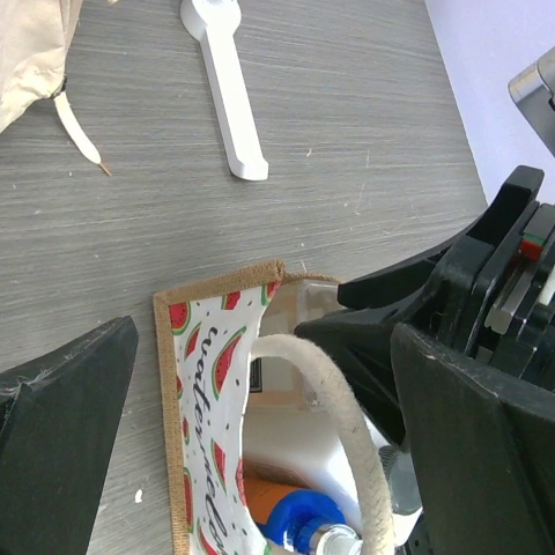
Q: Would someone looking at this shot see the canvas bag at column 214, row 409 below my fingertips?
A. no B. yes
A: B.
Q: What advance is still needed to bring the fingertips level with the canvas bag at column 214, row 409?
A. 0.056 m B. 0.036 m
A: B.
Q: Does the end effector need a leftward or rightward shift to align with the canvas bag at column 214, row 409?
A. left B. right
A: A.
